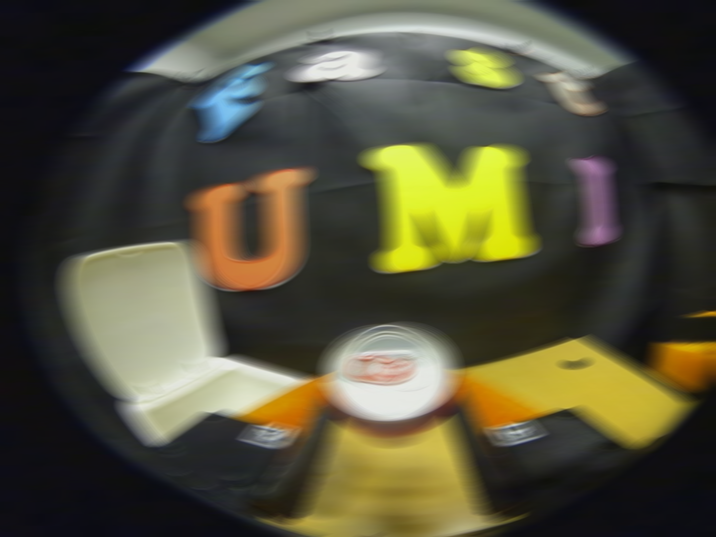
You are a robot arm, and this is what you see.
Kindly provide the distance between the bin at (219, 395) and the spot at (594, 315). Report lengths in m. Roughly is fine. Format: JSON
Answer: {"answer_m": 0.88}
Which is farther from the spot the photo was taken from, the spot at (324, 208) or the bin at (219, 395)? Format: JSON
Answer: {"answer": "spot at (324, 208)"}
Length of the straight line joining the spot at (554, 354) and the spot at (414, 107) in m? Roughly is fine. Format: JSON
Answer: {"answer_m": 0.83}
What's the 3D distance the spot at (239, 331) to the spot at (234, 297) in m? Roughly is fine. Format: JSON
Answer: {"answer_m": 0.09}
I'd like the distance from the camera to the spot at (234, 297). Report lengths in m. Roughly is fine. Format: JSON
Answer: {"answer_m": 0.50}
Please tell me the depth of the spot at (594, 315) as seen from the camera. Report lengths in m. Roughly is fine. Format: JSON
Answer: {"answer_m": 0.42}
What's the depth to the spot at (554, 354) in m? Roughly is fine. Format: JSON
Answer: {"answer_m": 0.46}
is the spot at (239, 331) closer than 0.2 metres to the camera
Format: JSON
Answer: {"answer": false}
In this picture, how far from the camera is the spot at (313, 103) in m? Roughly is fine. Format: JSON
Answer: {"answer_m": 0.46}
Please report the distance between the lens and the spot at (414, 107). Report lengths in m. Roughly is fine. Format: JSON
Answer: {"answer_m": 0.43}
